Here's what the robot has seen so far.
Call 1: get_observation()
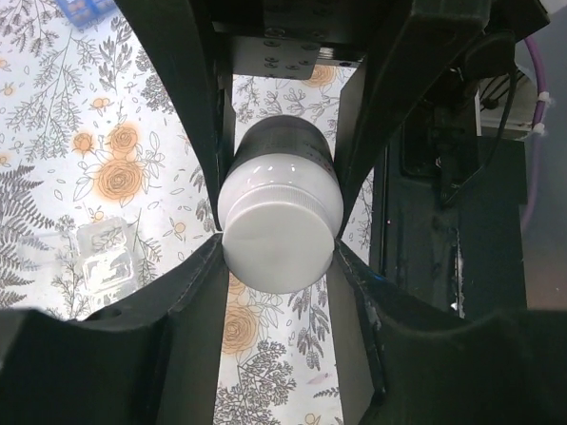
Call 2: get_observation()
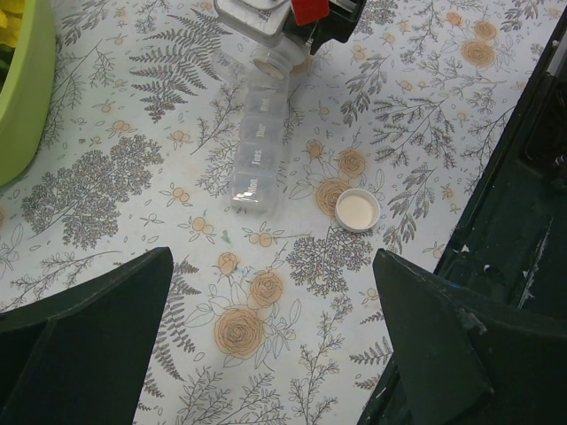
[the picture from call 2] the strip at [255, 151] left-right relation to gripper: Left.
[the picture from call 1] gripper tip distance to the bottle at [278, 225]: 29 millimetres.
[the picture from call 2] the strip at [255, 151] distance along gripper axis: 160 millimetres.
